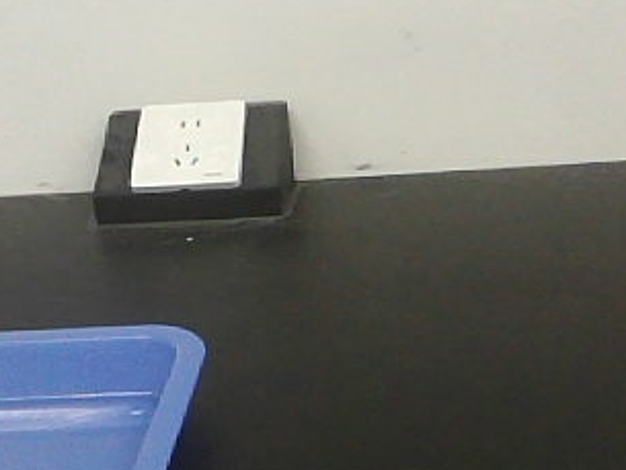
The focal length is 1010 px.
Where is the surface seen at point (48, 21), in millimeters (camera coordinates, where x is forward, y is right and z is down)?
(825, -212, -171)

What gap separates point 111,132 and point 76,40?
0.264 ft

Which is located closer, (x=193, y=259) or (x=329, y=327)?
(x=329, y=327)

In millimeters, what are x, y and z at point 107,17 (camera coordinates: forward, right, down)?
(820, -164, -173)

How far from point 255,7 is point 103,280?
0.870ft

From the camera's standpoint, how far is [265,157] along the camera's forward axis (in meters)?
0.785

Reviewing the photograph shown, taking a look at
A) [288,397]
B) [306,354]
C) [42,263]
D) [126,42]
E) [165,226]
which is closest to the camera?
[288,397]

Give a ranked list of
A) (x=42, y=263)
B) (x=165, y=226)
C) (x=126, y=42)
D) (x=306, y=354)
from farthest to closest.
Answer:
1. (x=126, y=42)
2. (x=165, y=226)
3. (x=42, y=263)
4. (x=306, y=354)

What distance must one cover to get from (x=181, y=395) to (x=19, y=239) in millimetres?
353

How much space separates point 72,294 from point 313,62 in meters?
0.286

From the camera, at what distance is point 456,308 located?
583 mm

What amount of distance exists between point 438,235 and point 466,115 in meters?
0.162

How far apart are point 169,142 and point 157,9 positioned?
0.108m

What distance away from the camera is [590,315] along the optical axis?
55.9 cm

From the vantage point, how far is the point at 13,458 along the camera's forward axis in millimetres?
474

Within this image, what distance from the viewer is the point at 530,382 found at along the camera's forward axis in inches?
19.54

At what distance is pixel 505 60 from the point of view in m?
0.803

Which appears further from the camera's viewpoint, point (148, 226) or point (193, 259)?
point (148, 226)

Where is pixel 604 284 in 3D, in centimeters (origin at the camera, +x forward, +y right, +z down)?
(59.7, 17.1, 2.9)

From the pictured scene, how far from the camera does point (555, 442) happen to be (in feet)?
1.465

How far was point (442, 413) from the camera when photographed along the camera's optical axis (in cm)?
47.7

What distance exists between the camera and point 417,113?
0.824 metres
